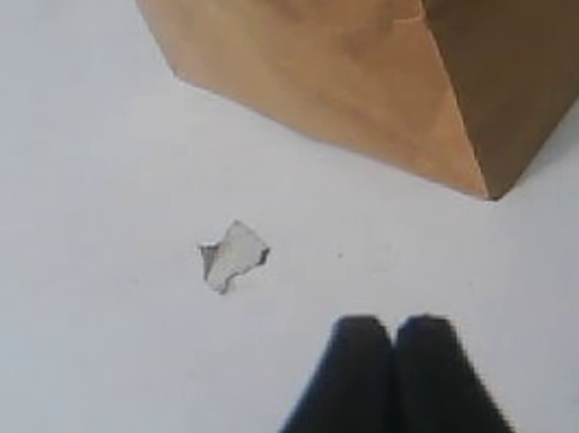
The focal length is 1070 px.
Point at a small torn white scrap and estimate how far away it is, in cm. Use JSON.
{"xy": [241, 250], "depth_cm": 32.2}
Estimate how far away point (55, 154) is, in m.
0.376
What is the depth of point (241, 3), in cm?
30.4
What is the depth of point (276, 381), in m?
0.286
